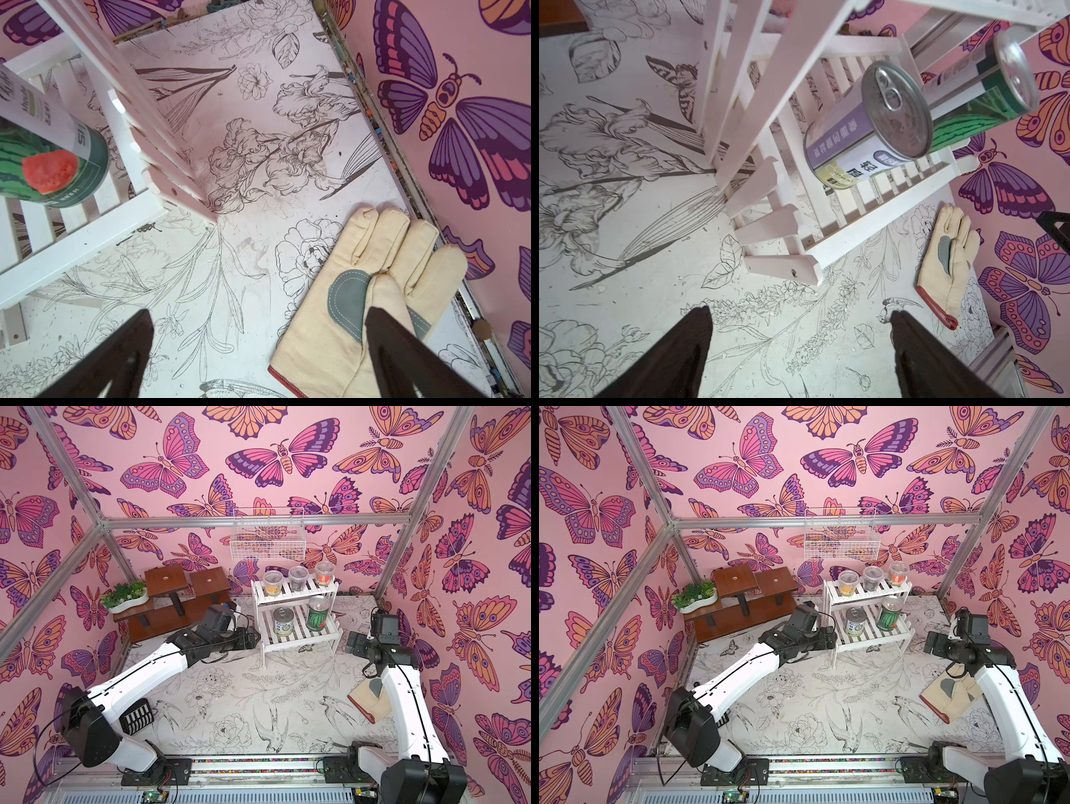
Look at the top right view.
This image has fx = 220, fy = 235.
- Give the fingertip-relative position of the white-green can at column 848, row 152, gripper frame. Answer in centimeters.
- Right: 3.6 centimeters / up: 3.7 centimeters / forward: 10.7 centimeters.
